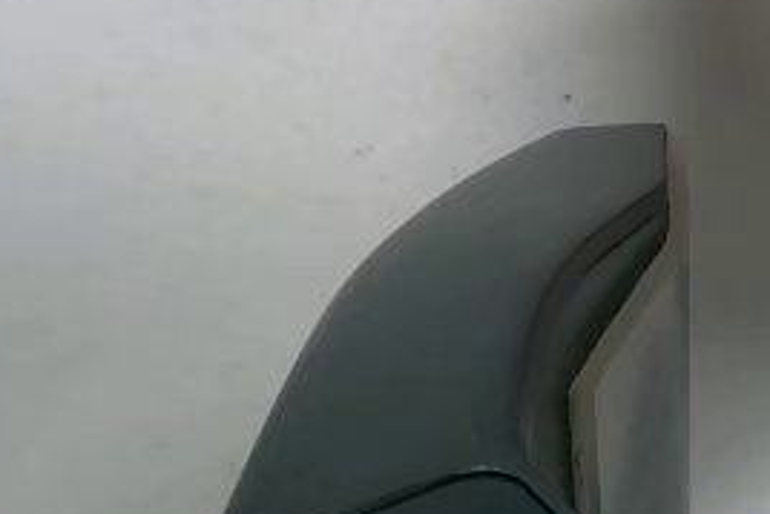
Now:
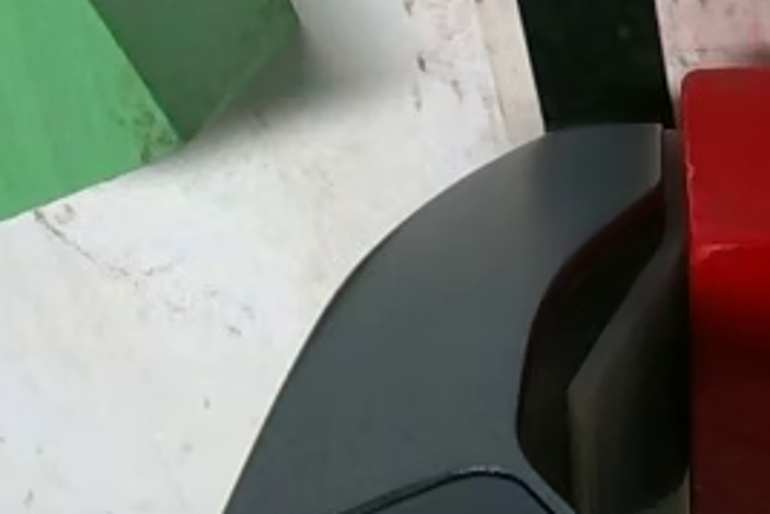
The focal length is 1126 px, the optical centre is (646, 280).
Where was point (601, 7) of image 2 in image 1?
out of view
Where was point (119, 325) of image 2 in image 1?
out of view
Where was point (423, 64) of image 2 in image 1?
out of view
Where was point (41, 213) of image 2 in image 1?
out of view
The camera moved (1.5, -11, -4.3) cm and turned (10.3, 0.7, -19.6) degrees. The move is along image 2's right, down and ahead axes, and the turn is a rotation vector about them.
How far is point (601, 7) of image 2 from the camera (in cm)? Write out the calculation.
Same point in image 1: out of view, so can't triangulate
Depth ≈ 14.7 cm
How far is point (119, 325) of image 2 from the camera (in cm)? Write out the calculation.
Same point in image 1: out of view, so can't triangulate
Depth ≈ 17.5 cm
